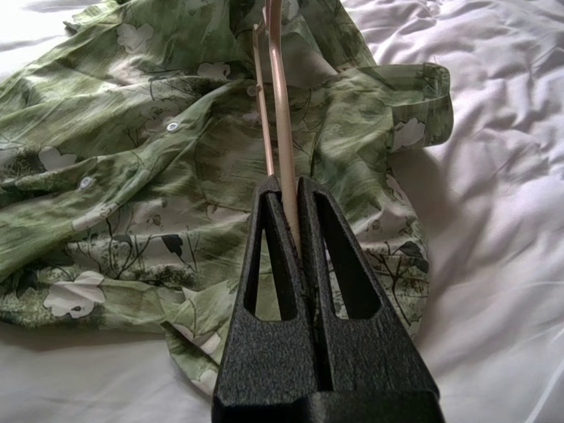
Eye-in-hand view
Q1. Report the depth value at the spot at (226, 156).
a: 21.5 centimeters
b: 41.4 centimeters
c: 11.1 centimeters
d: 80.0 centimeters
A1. b

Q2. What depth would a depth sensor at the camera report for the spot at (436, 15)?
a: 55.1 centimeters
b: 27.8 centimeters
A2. a

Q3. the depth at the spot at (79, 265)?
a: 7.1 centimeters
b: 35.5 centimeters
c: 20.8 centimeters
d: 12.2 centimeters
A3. b

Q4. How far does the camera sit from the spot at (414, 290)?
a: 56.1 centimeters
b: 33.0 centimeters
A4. b

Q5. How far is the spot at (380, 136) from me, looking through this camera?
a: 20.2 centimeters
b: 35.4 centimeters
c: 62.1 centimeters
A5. b

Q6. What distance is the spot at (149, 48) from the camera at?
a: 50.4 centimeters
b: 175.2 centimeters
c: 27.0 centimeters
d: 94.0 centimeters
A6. a

